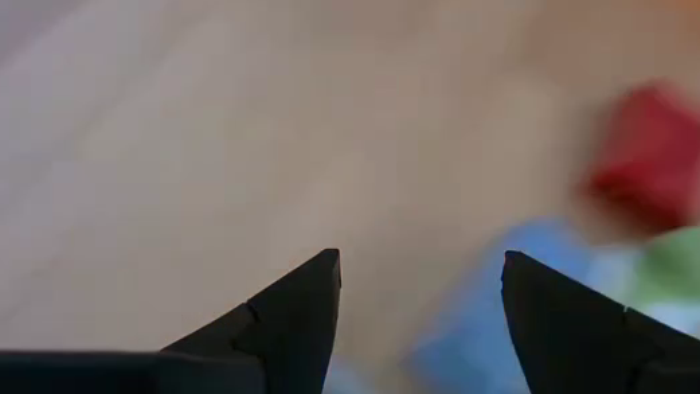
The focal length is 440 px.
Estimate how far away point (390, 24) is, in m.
0.224
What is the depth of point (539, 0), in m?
0.248
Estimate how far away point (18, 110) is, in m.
0.177
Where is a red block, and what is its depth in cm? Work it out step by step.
Position in the image: (663, 143)
Edge pixels: (639, 216), (685, 98)
Apparent span = √((685 − 639)² + (216 − 98)²) = 127 px
Actual span ≈ 5.9 cm
Depth = focal length × actual span / apparent span = 440 × 5.9 / 127 = 20.4 cm
